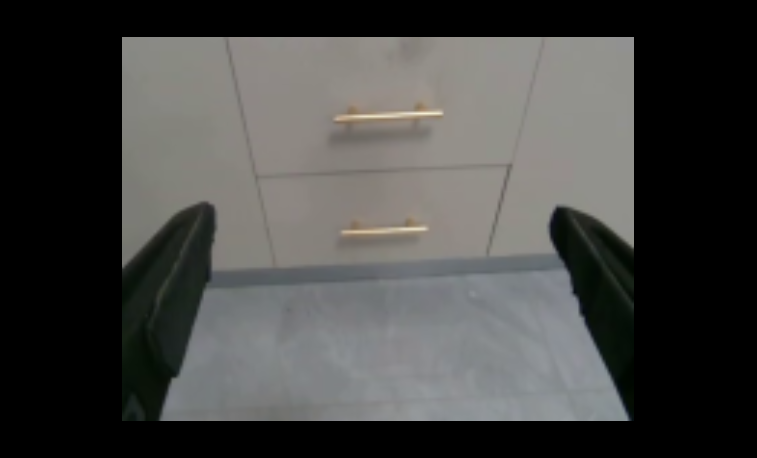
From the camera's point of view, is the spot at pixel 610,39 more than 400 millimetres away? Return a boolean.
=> True
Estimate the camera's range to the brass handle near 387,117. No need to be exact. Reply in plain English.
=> Along the camera's viewing axis, the brass handle near 387,117 is 637 millimetres out.
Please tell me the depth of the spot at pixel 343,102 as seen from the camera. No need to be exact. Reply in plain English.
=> In camera coordinates, the spot at pixel 343,102 has a depth of 629 millimetres.
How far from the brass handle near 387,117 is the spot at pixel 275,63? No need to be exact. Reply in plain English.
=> The actual distance between the spot at pixel 275,63 and the brass handle near 387,117 is close to 172 millimetres.
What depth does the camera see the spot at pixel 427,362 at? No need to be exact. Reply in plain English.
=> The spot at pixel 427,362 sits 806 millimetres from the camera.
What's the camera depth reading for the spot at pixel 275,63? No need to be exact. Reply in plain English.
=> From where the picture was taken, the spot at pixel 275,63 is about 578 millimetres away.
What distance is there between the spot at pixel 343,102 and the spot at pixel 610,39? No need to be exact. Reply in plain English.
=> Straight-line distance, the spot at pixel 343,102 to the spot at pixel 610,39: 366 millimetres.
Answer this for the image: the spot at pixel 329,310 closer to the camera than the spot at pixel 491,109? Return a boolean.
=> False
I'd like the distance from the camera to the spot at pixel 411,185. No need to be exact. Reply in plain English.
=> The distance between the lens and the spot at pixel 411,185 is 752 millimetres.
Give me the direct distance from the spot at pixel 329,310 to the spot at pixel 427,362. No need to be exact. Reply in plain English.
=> The direct distance between the spot at pixel 329,310 and the spot at pixel 427,362 works out to 216 millimetres.
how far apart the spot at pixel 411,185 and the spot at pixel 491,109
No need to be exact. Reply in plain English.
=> The vector from the spot at pixel 411,185 to the spot at pixel 491,109 has a length of 177 millimetres.
